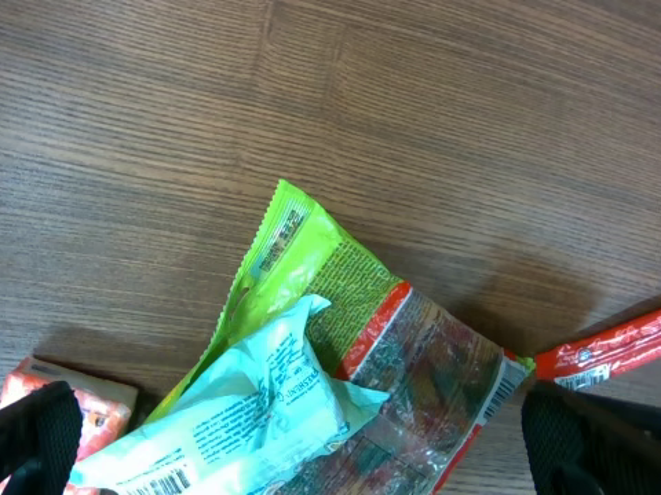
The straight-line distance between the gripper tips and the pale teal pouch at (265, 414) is 91 millimetres.
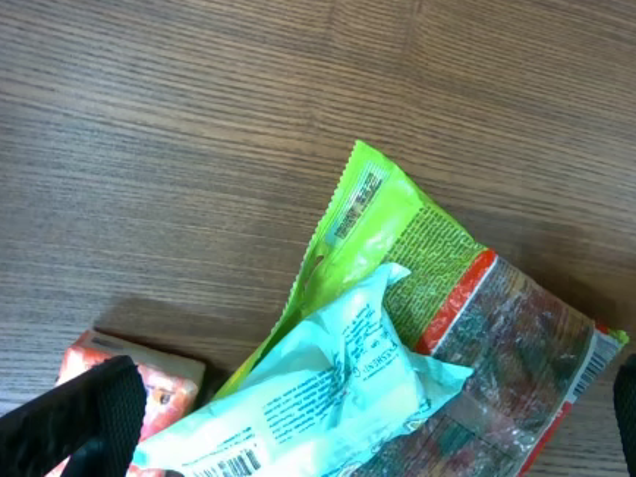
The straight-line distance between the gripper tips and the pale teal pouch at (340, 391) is 91 millimetres.
